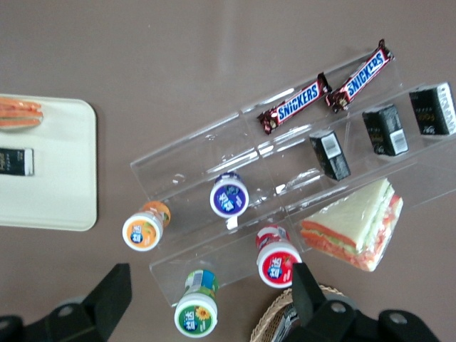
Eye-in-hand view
Operator: What is the forward (approach-axis) distance from the jaw tips to the sandwich near (352, 229)?
Robot: I'd say 168 mm.
Operator: Which side of the fingers is the sandwich near (352, 229) on, and how far over?
Robot: 153 mm to the right, more or less.
